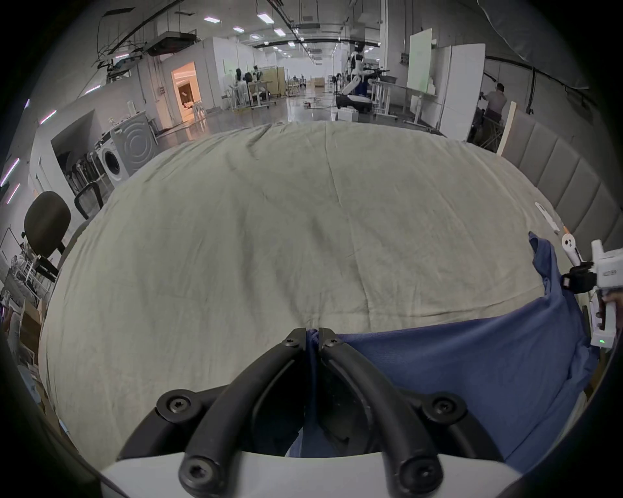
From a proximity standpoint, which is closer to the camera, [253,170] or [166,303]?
[166,303]

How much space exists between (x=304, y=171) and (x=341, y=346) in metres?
0.332

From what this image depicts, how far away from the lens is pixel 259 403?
0.160 ft

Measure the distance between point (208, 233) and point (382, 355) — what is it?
0.874 ft

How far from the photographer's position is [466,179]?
356mm

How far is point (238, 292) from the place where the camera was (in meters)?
0.188

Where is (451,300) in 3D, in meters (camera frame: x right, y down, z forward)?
(0.161, 0.058, 0.170)

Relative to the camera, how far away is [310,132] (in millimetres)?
526

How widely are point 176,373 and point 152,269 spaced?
0.161 metres

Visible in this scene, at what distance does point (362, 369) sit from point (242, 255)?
19.3 centimetres

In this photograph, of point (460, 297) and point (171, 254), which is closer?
point (460, 297)

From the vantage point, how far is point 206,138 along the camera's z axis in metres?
0.632

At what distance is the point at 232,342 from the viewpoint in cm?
15.4

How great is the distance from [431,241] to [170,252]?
38.1cm

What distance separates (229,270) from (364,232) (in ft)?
0.578

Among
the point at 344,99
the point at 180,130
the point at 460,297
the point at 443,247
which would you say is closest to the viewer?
the point at 460,297

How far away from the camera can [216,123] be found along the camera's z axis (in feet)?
11.045

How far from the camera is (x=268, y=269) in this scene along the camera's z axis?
205 mm

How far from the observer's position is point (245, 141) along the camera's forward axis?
1.685 feet

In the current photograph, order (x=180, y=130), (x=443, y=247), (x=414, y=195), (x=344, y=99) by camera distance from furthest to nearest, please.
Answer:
(x=180, y=130) → (x=344, y=99) → (x=414, y=195) → (x=443, y=247)

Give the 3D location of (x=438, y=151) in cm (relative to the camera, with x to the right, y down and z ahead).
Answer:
(42.2, -32.9, 46.6)

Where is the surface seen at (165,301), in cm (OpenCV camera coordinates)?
(-18.3, 6.5, 17.8)

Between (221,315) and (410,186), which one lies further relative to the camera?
(410,186)
